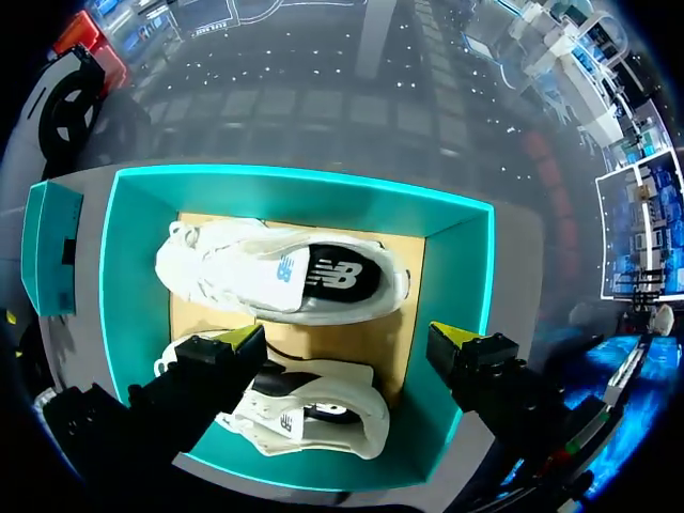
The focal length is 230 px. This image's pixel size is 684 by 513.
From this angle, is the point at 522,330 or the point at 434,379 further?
the point at 522,330

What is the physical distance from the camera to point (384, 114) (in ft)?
1.03

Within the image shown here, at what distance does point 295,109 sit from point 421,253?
0.29m

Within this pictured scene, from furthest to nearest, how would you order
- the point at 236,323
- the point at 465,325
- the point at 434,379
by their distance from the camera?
1. the point at 236,323
2. the point at 434,379
3. the point at 465,325

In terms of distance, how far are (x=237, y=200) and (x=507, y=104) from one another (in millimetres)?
581

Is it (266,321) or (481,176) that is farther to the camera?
(481,176)

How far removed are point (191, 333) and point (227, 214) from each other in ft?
0.59

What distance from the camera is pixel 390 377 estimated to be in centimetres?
27.3

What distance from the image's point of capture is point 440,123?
12.69 inches

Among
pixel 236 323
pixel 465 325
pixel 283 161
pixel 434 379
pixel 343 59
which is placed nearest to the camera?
pixel 465 325

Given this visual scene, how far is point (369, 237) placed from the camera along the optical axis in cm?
28.6

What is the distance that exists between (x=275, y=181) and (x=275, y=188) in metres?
0.01

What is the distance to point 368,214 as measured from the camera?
0.698ft

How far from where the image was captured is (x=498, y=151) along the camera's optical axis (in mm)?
331

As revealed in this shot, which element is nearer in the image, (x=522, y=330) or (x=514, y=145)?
(x=522, y=330)

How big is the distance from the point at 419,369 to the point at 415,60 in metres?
0.55

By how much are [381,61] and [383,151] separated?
0.717ft

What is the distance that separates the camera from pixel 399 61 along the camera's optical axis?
0.33 m

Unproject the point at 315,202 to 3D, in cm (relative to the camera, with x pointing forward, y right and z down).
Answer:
(19.4, -2.7, -3.8)

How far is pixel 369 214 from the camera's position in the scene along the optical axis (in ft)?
0.70

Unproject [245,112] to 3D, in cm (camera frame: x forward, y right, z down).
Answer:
(29.5, -16.4, -21.6)

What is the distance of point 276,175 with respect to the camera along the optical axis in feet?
0.49

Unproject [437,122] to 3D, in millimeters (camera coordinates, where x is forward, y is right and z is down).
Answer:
(322, 154, -210)
